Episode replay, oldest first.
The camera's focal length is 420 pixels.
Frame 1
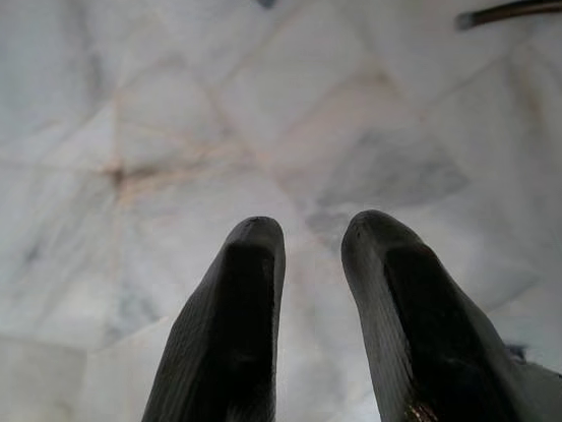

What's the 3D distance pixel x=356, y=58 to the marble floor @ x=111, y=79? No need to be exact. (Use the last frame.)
48 cm
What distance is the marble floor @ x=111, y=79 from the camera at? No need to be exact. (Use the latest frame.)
80 cm
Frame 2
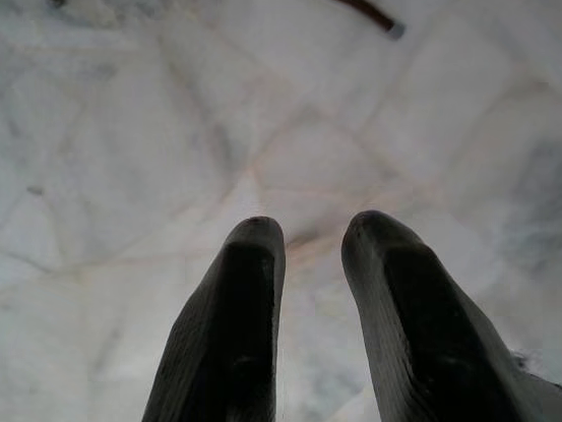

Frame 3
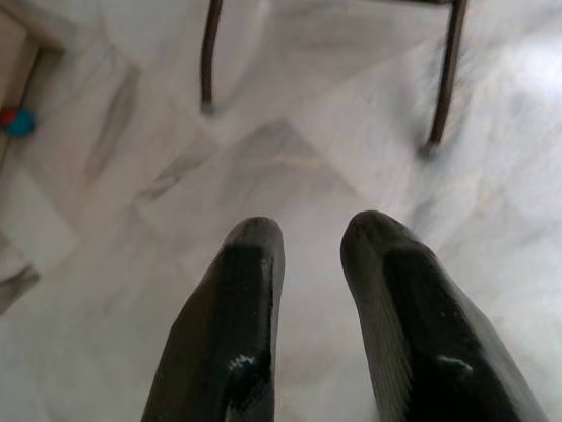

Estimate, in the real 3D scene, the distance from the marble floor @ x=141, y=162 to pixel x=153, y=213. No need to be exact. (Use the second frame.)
10 cm
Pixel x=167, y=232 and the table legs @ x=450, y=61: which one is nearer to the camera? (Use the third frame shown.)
the table legs @ x=450, y=61
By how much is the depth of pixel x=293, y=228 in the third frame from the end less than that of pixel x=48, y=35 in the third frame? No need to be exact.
15 cm
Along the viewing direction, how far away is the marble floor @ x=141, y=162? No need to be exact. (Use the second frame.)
77 cm
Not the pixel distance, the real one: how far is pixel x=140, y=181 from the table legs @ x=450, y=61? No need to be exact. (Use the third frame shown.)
62 cm
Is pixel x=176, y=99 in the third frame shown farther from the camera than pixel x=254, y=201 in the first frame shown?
yes
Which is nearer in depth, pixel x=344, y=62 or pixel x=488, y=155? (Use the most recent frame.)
pixel x=488, y=155
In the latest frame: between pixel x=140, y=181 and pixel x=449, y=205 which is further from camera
pixel x=140, y=181
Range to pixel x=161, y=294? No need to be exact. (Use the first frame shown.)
74 cm
